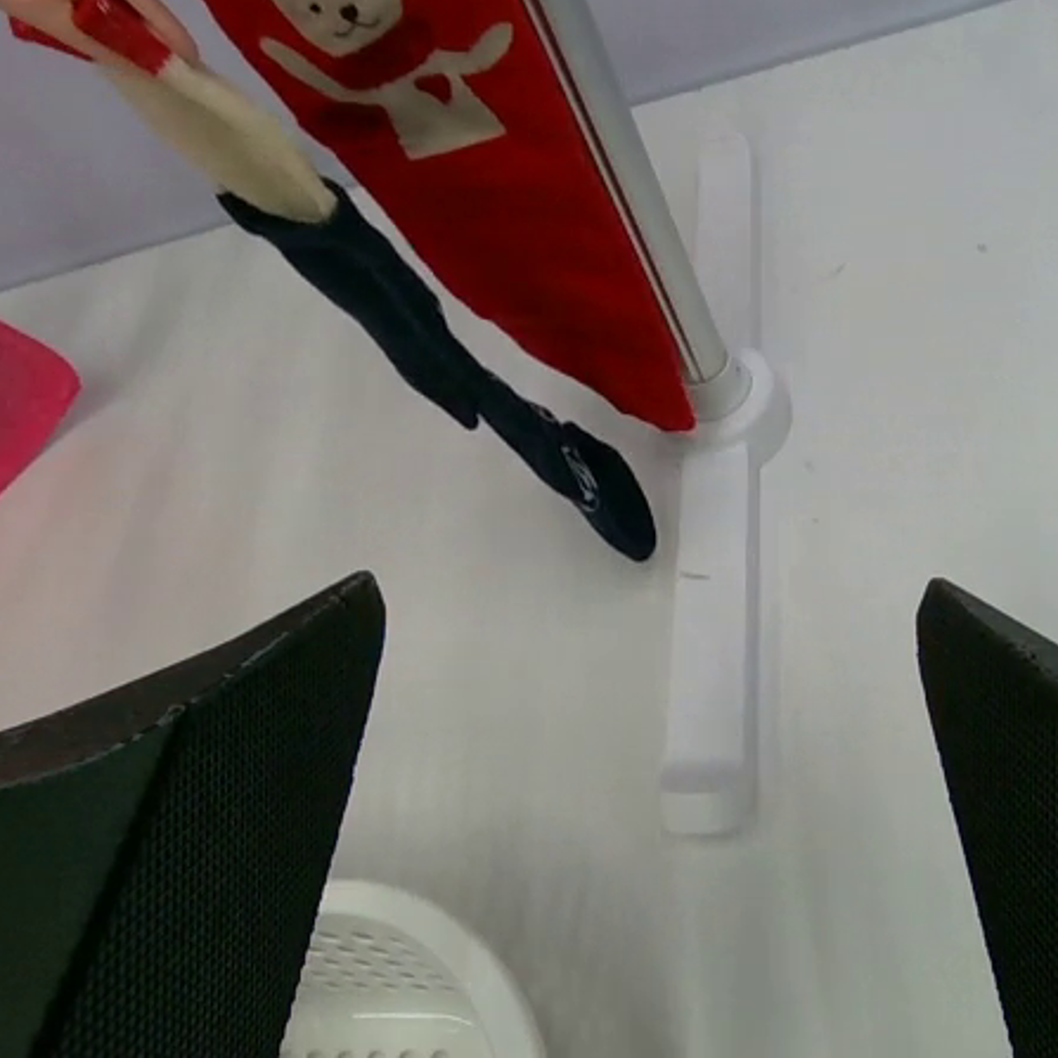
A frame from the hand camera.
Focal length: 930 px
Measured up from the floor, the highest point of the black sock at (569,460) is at 4.5 inches.
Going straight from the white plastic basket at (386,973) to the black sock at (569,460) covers 7.0 inches.
